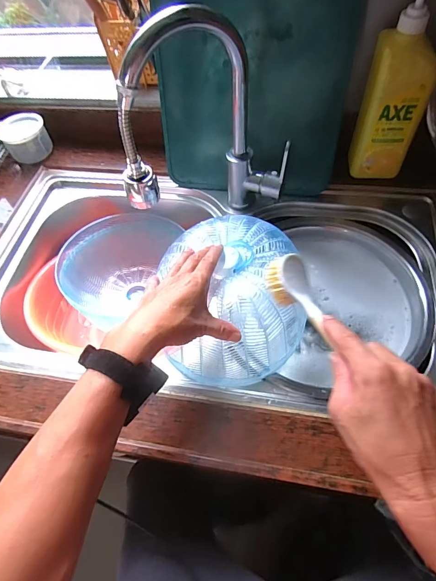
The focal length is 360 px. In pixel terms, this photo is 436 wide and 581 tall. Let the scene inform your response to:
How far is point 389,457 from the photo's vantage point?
0.887ft

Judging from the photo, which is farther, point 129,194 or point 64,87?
point 64,87

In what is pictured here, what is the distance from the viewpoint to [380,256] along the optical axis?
63.1 centimetres

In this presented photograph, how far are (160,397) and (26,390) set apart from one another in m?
0.184

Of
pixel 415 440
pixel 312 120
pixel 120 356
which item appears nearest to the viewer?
pixel 415 440

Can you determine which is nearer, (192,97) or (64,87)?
(192,97)

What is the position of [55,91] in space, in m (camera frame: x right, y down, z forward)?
(-0.339, -0.414, 0.752)

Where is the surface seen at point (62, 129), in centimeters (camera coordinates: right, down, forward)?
(-32.7, -33.7, 75.8)

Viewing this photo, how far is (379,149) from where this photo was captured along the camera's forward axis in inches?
23.97

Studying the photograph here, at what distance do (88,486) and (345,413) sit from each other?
8.56 inches

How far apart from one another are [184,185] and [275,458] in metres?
0.498

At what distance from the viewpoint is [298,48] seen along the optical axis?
53.0 cm

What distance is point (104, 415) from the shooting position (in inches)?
12.19

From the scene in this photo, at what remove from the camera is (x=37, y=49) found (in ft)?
2.620

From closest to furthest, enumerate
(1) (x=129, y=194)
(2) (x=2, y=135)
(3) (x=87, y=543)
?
(1) (x=129, y=194)
(2) (x=2, y=135)
(3) (x=87, y=543)

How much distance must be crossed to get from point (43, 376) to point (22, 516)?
0.891 ft

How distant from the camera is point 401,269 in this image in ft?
1.980

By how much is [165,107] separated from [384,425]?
0.575m

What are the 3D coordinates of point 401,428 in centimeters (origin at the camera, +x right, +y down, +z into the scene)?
(13.9, 10.4, 27.4)

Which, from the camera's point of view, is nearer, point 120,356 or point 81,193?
point 120,356

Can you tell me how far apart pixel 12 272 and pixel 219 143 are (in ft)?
1.401

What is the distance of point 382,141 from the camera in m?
0.595

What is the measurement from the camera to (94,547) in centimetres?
100.4
